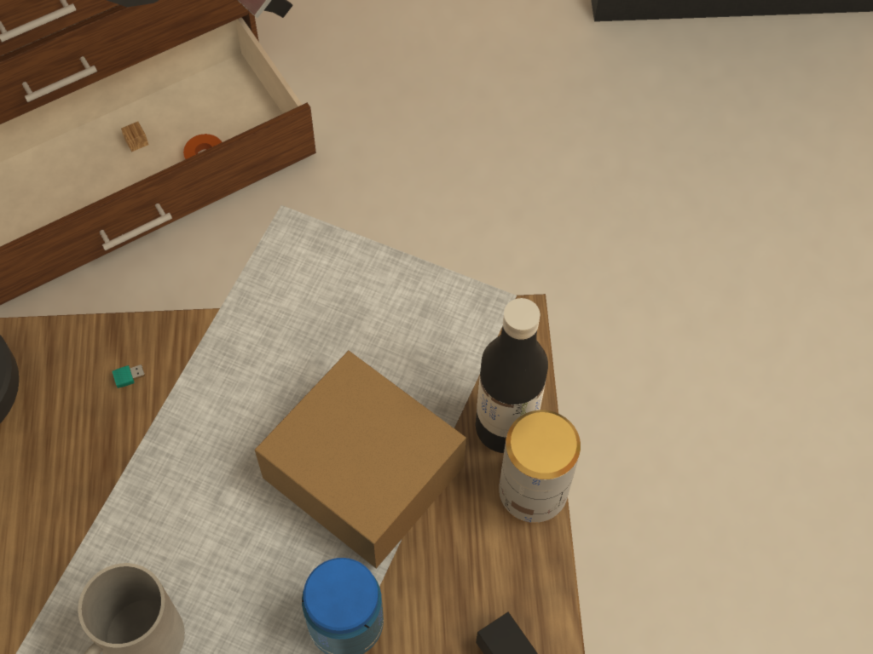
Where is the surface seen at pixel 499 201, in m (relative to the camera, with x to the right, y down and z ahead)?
(0.109, -0.219, 2.281)

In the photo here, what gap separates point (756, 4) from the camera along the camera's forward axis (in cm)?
245.1

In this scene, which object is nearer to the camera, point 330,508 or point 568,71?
point 330,508

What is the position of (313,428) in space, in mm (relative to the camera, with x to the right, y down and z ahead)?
(-113, 94, 1204)

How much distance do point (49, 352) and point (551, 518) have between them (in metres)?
0.53

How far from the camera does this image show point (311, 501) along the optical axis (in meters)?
1.20

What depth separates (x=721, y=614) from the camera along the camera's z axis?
1944 mm

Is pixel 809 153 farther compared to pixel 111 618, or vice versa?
pixel 809 153

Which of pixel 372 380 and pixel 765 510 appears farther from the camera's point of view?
pixel 765 510

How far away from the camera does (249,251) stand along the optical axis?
222.8cm

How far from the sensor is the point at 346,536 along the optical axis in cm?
120.1

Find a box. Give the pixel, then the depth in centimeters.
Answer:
[361, 457], 119.1 centimeters

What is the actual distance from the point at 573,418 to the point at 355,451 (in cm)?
94.3

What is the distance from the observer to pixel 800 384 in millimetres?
2122

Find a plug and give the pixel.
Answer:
(127, 375)

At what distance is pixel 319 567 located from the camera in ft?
3.68

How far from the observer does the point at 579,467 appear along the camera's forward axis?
6.729ft

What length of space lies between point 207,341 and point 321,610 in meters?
0.35

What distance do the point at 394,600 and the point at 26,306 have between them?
1198 millimetres
